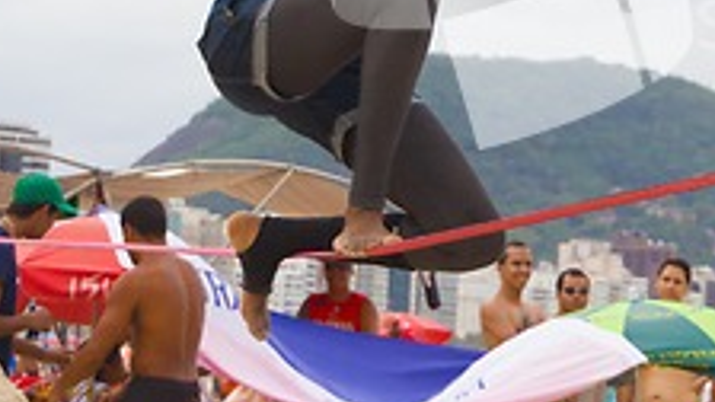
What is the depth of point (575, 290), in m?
14.72
